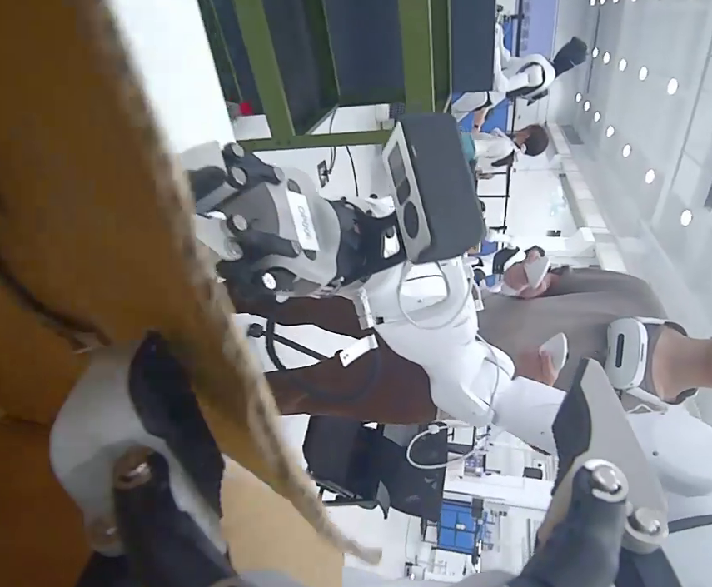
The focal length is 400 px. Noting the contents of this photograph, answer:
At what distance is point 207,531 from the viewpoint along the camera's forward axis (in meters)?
0.077

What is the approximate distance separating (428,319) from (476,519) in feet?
18.902

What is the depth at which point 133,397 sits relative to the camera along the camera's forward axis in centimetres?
8.3

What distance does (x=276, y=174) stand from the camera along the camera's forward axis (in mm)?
231

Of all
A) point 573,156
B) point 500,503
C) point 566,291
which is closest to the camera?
point 566,291

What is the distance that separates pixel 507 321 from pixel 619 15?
7598 millimetres

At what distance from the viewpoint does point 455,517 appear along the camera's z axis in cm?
505.3

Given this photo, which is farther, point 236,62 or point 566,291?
point 236,62

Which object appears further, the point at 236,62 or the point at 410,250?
the point at 236,62

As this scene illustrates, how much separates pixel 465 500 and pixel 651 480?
600.5cm

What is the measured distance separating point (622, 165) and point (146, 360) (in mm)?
7951

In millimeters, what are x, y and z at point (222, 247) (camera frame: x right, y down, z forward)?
(-64, -22, 200)

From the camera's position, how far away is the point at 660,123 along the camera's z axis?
218.59 inches

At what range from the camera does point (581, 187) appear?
20.849 ft

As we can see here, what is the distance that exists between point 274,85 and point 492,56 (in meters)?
0.652

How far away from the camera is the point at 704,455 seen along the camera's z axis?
413 millimetres

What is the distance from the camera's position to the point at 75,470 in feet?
0.247

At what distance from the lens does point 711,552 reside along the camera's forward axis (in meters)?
0.307

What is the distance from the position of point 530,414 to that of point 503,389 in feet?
0.163

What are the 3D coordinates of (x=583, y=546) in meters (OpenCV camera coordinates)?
(0.040, 0.044, 0.062)

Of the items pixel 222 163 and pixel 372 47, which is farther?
pixel 372 47

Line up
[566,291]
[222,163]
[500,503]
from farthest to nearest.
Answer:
[500,503] > [566,291] > [222,163]

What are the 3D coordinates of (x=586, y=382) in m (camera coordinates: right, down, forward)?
(0.062, 0.024, 0.101)
